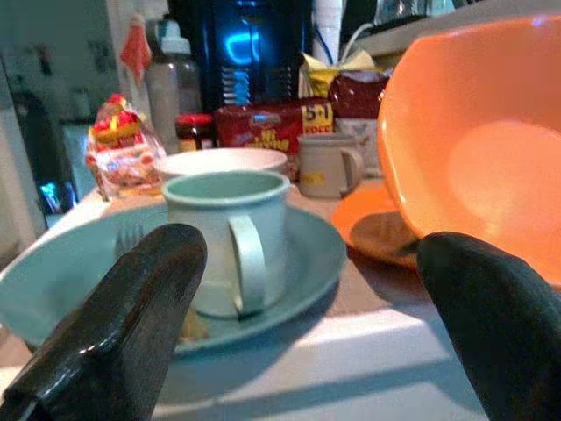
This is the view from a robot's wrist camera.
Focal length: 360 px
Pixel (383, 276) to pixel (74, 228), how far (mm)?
The distance is about 256 mm.
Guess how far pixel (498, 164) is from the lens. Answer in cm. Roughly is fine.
Close to 26 cm.
